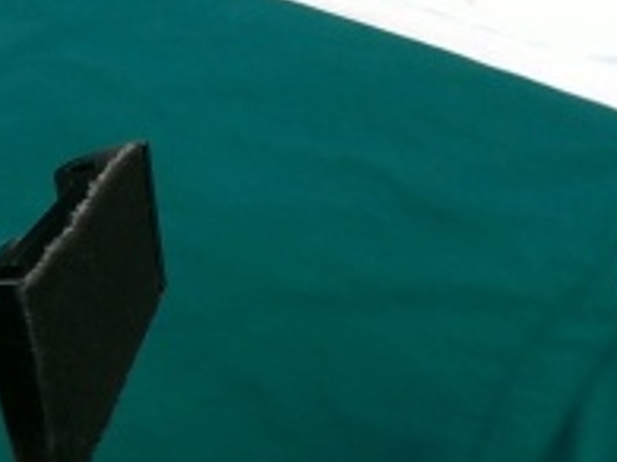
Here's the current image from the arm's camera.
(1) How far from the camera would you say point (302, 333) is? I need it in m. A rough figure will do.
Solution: 0.17
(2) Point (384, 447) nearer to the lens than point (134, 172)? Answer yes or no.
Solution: no
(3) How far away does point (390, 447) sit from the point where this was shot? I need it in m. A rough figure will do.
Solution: 0.16
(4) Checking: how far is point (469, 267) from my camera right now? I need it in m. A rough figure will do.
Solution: 0.18
